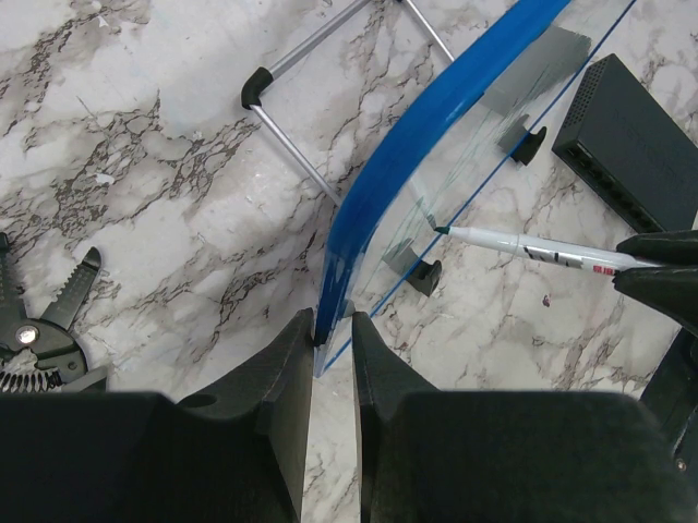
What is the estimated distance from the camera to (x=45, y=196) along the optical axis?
21.0cm

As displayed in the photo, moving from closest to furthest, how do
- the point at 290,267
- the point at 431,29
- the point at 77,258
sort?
the point at 77,258, the point at 290,267, the point at 431,29

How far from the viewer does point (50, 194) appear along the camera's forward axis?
211 mm

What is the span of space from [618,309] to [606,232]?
7.0 cm

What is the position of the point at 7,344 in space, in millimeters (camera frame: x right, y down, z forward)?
(-160, 36, 195)

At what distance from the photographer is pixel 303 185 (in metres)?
0.265

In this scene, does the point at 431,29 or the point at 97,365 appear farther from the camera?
the point at 431,29

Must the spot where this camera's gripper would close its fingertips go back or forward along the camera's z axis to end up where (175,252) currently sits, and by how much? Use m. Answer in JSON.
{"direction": "forward", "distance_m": 0.083}

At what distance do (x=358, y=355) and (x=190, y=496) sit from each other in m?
0.064

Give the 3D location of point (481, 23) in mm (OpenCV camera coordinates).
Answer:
(101, -192, 333)

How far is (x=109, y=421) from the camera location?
0.107 feet

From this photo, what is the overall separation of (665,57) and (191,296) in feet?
1.680

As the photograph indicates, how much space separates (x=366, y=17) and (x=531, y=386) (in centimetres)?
29.6

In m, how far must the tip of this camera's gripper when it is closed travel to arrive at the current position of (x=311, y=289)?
0.115

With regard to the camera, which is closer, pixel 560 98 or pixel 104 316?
pixel 104 316

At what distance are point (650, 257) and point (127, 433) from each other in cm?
19.9

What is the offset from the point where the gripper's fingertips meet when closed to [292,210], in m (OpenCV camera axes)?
(-0.030, -0.053, 0.112)

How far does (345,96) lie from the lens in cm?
28.0

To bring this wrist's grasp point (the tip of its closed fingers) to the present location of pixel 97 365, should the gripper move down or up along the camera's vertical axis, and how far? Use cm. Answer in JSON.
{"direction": "down", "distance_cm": 3.1}

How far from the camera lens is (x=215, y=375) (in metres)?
0.237

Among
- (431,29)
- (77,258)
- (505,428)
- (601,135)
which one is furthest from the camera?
(601,135)

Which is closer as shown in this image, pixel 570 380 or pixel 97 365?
pixel 97 365

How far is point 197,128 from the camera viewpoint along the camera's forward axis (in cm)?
24.2

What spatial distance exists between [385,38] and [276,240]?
163 millimetres

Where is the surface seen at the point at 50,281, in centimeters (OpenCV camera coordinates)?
(-14.9, 0.7, 20.9)

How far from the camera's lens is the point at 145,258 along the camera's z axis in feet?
0.743

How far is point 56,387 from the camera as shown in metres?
0.201
